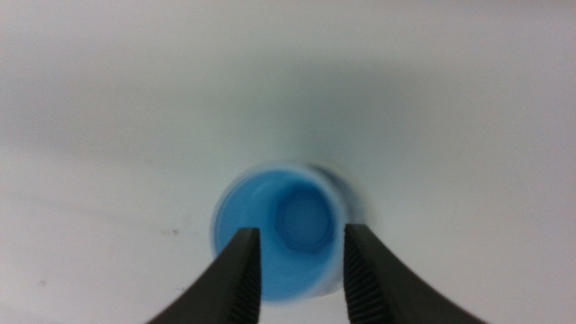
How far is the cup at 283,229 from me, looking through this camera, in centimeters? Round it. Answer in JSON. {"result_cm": 27}
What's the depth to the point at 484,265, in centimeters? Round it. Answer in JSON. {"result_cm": 24}
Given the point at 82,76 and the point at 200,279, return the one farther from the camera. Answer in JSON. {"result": "point at 82,76"}
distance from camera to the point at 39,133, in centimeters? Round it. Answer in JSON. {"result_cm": 32}
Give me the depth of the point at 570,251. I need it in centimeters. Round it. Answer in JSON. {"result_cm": 23}
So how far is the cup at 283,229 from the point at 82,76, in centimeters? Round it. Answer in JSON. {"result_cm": 19}
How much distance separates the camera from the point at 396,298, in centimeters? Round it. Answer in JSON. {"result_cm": 8}
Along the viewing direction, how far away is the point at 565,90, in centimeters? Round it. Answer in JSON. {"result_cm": 24}
